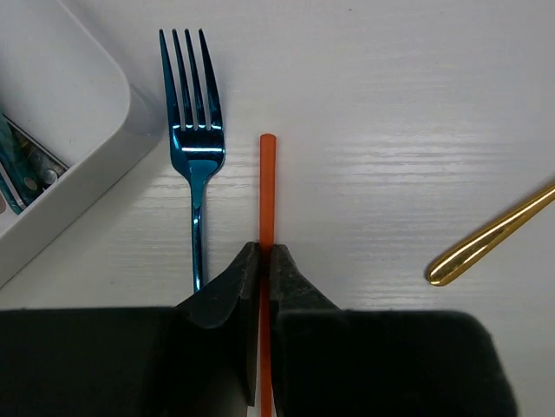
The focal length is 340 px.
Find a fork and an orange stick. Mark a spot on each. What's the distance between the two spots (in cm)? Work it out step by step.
Fork: pixel (197, 147), depth ≈ 14.5 cm
Orange stick: pixel (269, 141), depth ≈ 14.6 cm
Gap across the image ≈ 3.1 cm
Depth gap = 14.6 - 14.5 = 0.1 cm
Straight-line distance = √(gap across the image² + depth gap²) = √(3.1² + 0.1²) = 3.1 cm
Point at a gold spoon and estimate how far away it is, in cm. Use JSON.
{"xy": [446, 268], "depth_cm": 15.1}
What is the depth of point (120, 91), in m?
0.148
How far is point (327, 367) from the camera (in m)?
0.030
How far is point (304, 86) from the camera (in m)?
0.148
